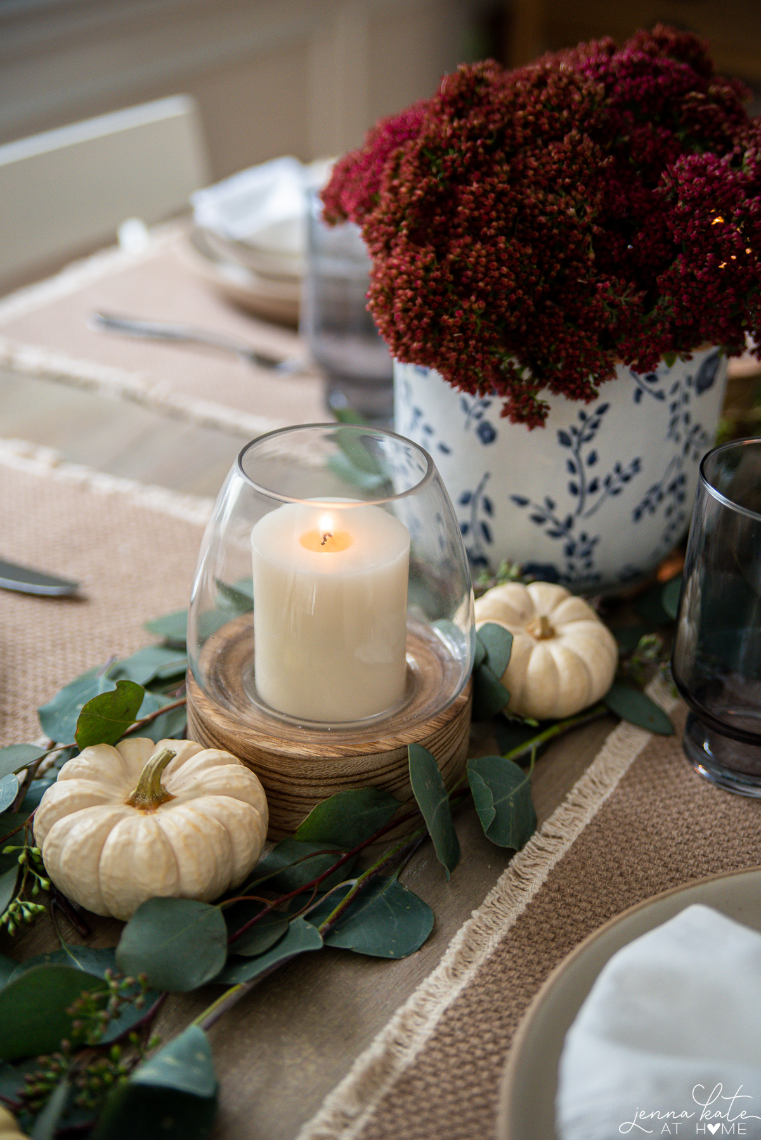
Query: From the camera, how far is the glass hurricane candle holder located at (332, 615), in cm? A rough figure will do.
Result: around 59 cm
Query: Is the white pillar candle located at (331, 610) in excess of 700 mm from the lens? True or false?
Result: false
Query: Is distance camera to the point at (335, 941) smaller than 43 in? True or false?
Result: true
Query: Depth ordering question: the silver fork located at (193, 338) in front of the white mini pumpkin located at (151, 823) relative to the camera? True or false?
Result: false
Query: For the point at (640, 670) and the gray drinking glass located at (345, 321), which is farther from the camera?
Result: the gray drinking glass located at (345, 321)
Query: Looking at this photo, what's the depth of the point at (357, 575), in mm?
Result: around 583 mm
